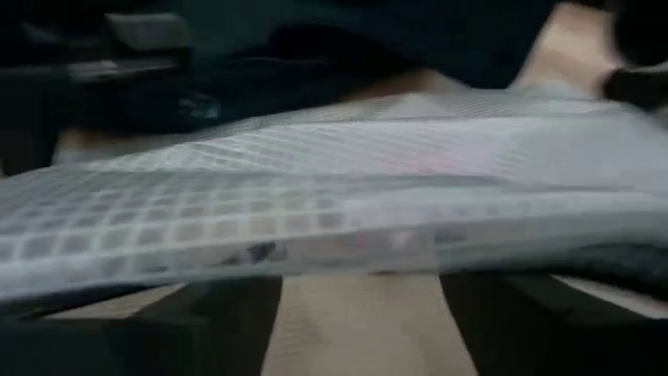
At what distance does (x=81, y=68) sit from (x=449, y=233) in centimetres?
16.0

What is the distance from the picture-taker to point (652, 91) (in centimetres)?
18.2

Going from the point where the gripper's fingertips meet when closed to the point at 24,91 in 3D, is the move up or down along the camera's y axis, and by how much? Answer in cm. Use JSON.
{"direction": "up", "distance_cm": 5.7}

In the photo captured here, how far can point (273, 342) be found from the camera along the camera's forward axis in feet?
0.405

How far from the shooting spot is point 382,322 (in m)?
0.127

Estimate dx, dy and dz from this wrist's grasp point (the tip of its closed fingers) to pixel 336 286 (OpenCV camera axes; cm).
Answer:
(-0.9, 2.1, 2.9)

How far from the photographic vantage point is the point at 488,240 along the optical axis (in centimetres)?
7.9

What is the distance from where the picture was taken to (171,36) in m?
0.154

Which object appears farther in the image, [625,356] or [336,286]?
[336,286]

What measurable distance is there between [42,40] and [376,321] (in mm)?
179

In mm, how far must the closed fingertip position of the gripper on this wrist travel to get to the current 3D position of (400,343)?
41

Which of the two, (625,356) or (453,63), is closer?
(625,356)

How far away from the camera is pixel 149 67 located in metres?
0.154

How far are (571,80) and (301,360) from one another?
251 mm

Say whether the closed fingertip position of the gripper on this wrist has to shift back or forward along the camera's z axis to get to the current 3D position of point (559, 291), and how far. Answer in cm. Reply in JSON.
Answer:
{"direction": "back", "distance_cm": 4.3}

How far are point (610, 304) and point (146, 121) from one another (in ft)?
0.680

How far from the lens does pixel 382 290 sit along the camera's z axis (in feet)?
0.444

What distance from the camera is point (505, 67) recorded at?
0.230m

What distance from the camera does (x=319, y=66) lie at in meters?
0.218

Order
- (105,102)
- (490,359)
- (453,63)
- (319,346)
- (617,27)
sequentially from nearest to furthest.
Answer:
(490,359) < (319,346) < (105,102) < (617,27) < (453,63)

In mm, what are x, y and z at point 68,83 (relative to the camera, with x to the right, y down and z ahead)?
(-110, -44, 140)

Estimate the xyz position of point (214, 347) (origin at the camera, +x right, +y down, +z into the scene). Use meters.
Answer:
(-0.020, 0.026, 0.056)

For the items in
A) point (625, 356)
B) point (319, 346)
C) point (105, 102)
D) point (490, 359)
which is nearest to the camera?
point (625, 356)

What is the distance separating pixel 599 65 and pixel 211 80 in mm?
273

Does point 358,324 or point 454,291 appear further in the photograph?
point 358,324

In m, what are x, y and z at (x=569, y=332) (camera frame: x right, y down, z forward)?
(0.039, 0.024, 0.055)

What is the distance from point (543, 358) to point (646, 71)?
199 millimetres
